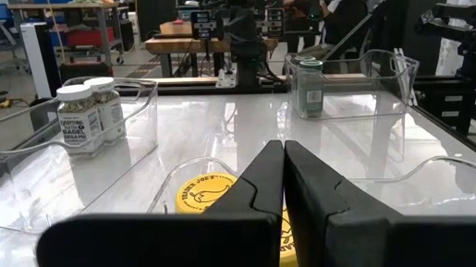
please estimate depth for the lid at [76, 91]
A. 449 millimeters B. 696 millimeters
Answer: A. 449 millimeters
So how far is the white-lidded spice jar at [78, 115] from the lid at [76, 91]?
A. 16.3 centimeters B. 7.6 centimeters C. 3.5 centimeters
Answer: C. 3.5 centimeters
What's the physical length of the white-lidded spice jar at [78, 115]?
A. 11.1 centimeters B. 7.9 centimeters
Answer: A. 11.1 centimeters
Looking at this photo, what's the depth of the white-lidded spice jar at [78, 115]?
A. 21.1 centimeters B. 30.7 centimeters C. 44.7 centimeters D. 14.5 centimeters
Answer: C. 44.7 centimeters
